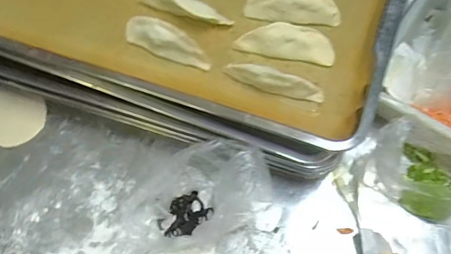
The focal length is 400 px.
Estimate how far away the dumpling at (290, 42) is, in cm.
50.2
